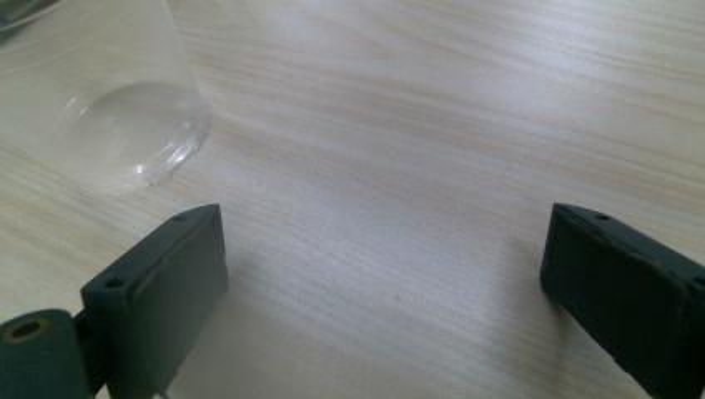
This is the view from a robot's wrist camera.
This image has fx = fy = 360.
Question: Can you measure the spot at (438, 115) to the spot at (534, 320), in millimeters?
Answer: 73 millimeters

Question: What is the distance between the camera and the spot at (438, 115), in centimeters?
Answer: 12.9 centimeters or so.

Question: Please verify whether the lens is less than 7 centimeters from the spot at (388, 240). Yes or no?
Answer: no

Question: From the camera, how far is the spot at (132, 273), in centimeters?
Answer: I'd say 6.0 centimeters.

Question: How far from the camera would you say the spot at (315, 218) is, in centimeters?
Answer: Roughly 11.0 centimeters.

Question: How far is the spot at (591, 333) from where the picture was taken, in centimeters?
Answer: The spot at (591, 333) sits about 7.3 centimeters away.

